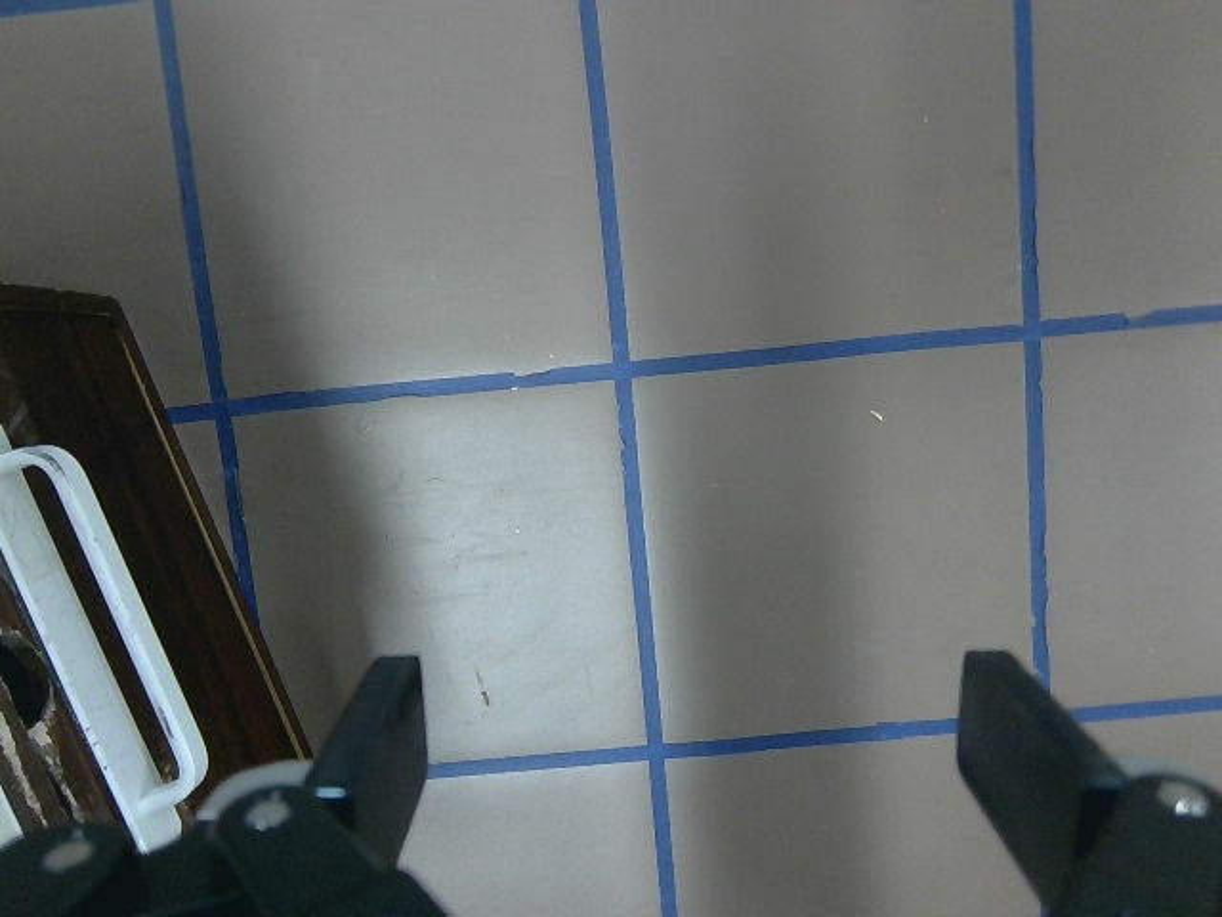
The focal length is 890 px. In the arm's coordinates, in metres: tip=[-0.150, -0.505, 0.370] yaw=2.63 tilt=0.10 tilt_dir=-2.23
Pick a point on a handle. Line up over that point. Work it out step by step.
Handle: pixel (146, 801)
Spot straight below the gripper: (652, 450)
Error right in the image ≈ -0.220 m
Error up in the image ≈ -0.127 m
Image right, in the arm's axes = (cos(yaw), sin(yaw)) = (cos(2.63), sin(2.63)) = (-0.872, 0.490)
Image up, in the arm's axes = (-sin(yaw), cos(yaw)) = (-0.490, -0.872)
Move = error right · image right + error up · image up = -0.220 · (-0.872, 0.490) + (-0.127) · (-0.490, -0.872) = (0.254, 0.003) m
Target = tip + move = (-0.150, -0.505) + (0.254, 0.003) = (0.104, -0.502) m
Length of the move = √(0.254² + 0.003²) = 0.254 m
Lined up to begin with (within 0.02 m)? 0.254 ≥ 0.02, so no
